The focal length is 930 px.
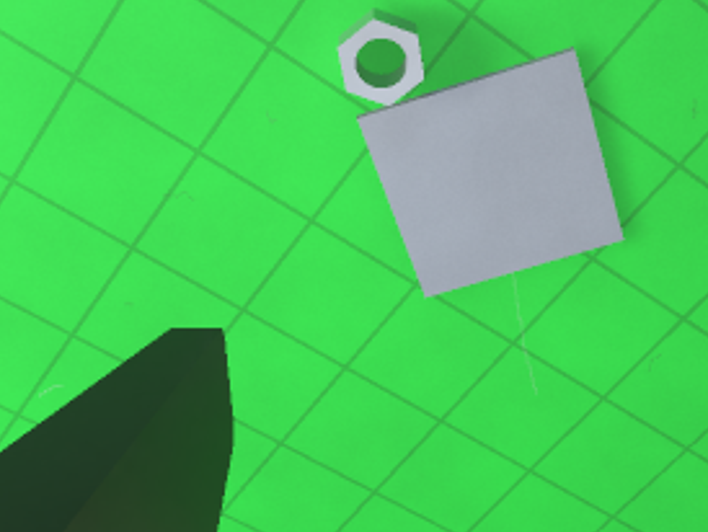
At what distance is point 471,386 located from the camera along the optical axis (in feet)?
0.767

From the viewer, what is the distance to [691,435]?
24.0 cm

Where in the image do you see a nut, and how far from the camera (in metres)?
(368,78), 0.187 metres

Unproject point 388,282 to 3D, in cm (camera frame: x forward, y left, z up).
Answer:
(21.9, -0.8, -0.4)

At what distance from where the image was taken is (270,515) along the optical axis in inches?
10.14

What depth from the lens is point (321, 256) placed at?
0.707 ft

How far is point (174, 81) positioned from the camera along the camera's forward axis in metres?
0.194

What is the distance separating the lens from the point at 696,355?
227 mm

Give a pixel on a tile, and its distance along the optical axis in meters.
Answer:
[494, 174], 0.201 meters

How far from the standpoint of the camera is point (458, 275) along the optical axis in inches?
8.44

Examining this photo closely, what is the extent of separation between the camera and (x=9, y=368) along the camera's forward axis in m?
0.234
